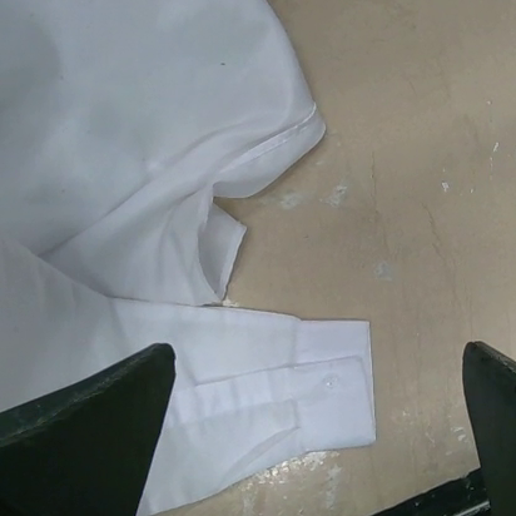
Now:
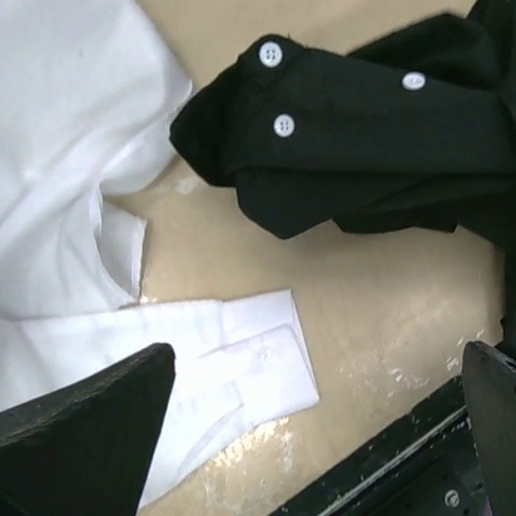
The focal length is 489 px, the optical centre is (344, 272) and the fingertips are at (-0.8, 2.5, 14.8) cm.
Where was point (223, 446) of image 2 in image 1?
[270, 465]
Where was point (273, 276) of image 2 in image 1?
[355, 305]
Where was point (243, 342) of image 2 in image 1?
[311, 364]
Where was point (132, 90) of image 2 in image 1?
[260, 105]
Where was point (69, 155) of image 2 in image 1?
[191, 154]
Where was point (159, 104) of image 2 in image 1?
[282, 121]
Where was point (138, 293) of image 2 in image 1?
[223, 295]
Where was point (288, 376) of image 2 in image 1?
[349, 409]
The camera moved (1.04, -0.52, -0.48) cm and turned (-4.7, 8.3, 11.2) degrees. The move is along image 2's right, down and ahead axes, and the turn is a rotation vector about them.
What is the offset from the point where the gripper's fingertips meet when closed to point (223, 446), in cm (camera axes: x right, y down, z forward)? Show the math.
Same point in image 1: (270, 465)
Lens distortion: small
With the camera's turn undone = (270, 465) rotated by (4.7, -8.3, -11.2) degrees = (235, 442)
Shift in x = 235 − 223 = 12 px
Pixels from centre = 235 − 344 = -109 px
Depth = (focal length × move right − pixels from centre × move ahead) / shift = (489 × 1.04 − (-109) × (-0.48)) / 12 = (508.56 − 52.32) / 12 = 456.24 / 12 = 38.0 cm
Right of the camera ≈ -9.5 cm
Down from the camera ≈ 13.7 cm
From the fingertips = (right, down, depth) − fingertips = (-9.5, 13.7, 38.0) − (-0.8, 2.5, 14.8) = (-8.7, 11.2, 23.2) cm
If I closed now, would that point be between the fingertips? no
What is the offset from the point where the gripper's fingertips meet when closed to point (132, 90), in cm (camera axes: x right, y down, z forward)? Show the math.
Same point in image 1: (260, 105)
Lens distortion: small, but the shift is too small to rely on once the turn is undone
Depth ≈ 32.6 cm
Right of the camera ≈ -14.3 cm
Down from the camera ≈ -12.2 cm
From the fingertips = (right, down, depth) − fingertips = (-14.3, -12.2, 32.6) − (-0.8, 2.5, 14.8) = (-13.5, -14.7, 17.8) cm
If I closed now, would that point be between the fingertips? no
